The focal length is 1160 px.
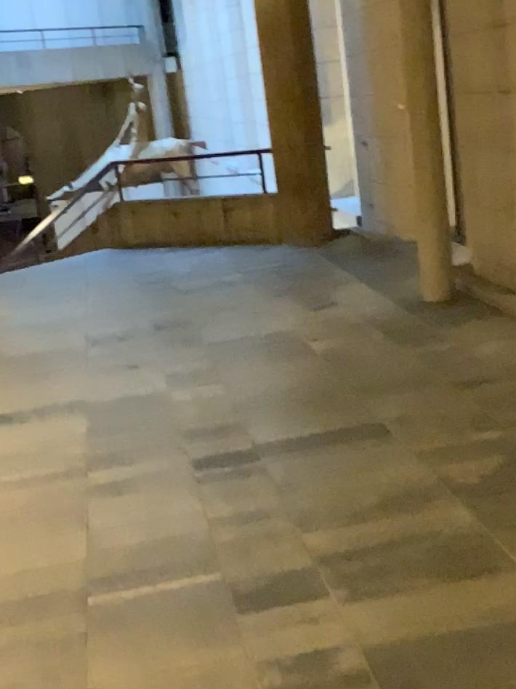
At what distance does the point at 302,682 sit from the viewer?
309 centimetres

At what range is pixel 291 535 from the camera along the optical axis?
4.13 meters

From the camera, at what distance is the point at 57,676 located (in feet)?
10.8

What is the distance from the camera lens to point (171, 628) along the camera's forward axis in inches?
139

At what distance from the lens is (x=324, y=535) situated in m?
4.09
